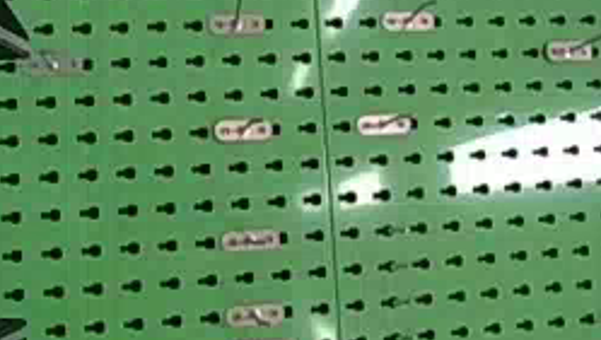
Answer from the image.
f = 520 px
Can you tell me which is farther away, the point at (213, 136) or the point at (522, 15)?
The point at (522, 15).
how far away is the point at (191, 309) from the camera in this shot
758 millimetres.
Give me the depth of the point at (37, 218).
725 millimetres.
